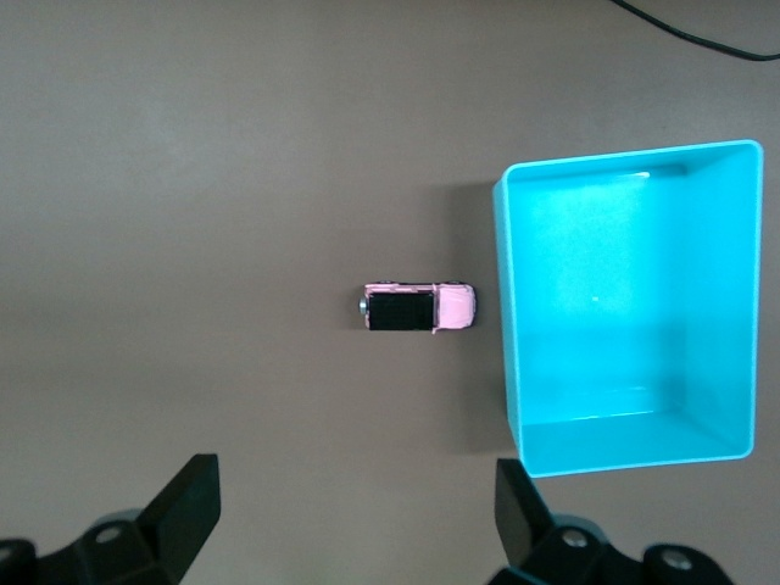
Distance from the claw tips to the teal bin located at [508, 317] is estimated at 37.0cm.
The left/right displacement of the pink jeep toy located at [417, 308] relative to the tool tip is 4.1cm right.
In end-effector coordinates, the vertical delta from the gripper's pointing axis to the pink jeep toy located at [417, 308] is 0.3cm up.
